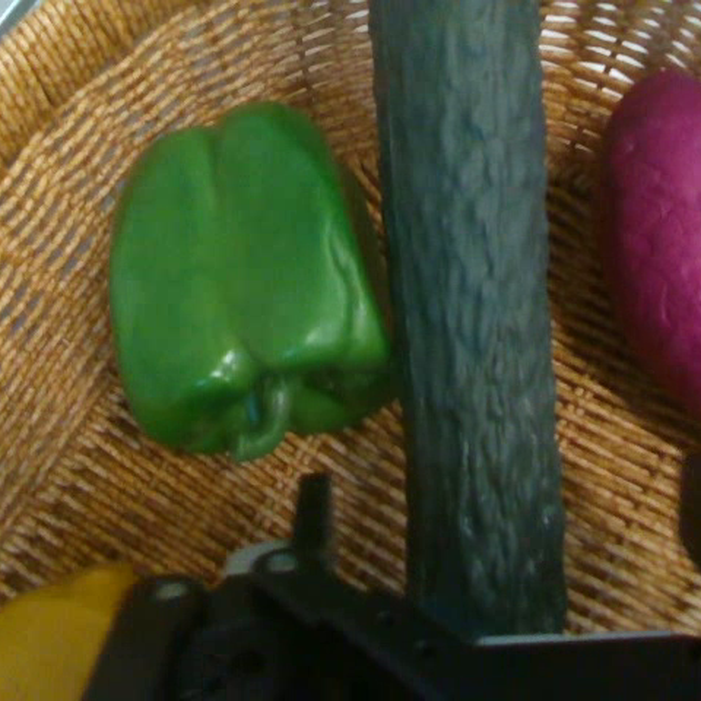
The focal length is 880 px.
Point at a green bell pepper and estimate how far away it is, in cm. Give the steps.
Location: (249, 276)
Edges: (207, 127), (278, 445)
Apparent size = sqrt((278 - 207)**2 + (445 - 127)**2) = 326 px
Real size ~ 8.0 cm
Depth = focal length * real size / apparent size = 880 * 8.0 / 326 = 21.6 cm
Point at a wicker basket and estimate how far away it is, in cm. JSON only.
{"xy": [6, 381], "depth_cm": 24.6}
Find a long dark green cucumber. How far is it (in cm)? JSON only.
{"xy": [468, 294], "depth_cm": 17.9}
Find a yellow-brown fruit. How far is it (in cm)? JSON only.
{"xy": [37, 634], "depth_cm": 19.6}
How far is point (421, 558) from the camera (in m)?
0.192
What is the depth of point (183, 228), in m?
0.206
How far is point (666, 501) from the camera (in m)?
0.240
